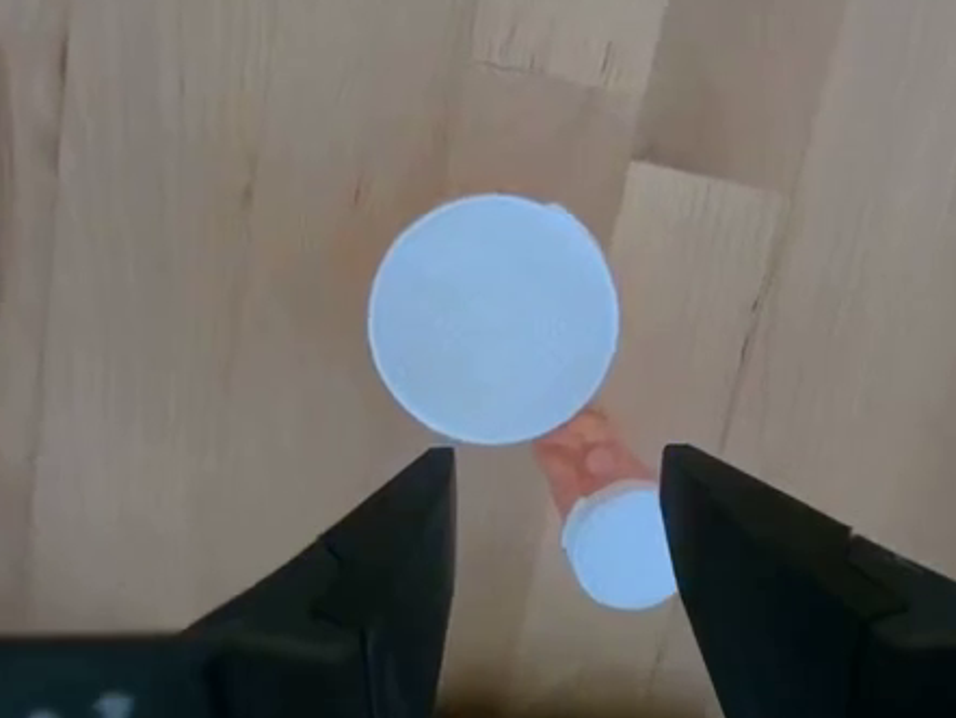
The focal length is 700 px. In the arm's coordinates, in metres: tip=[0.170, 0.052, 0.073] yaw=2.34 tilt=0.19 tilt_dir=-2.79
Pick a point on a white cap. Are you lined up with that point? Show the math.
White cap: pixel (494, 297)
Going straight down, the gripper lands at: (548, 441)
Offset right in the picture ≈ -0.010 m
Offset up in the picture ≈ 0.025 m
Picture right, in the arm's axes = (cos(yaw), sin(yaw)) = (cos(2.34), sin(2.34)) = (-0.696, 0.718)
Picture up, in the arm's axes = (-sin(yaw), cos(yaw)) = (-0.718, -0.696)
Move = offset right · picture right + offset up · picture up = -0.010 · (-0.696, 0.718) + 0.025 · (-0.718, -0.696) = (-0.011, -0.025) m
Target = tip + move = (0.170, 0.052) + (-0.011, -0.025) = (0.159, 0.027) m
Distance to move = √((-0.011)² + (-0.025)²) = 0.027 m
Lined up (within 0.02 m)? 0.027 ≥ 0.02, so no
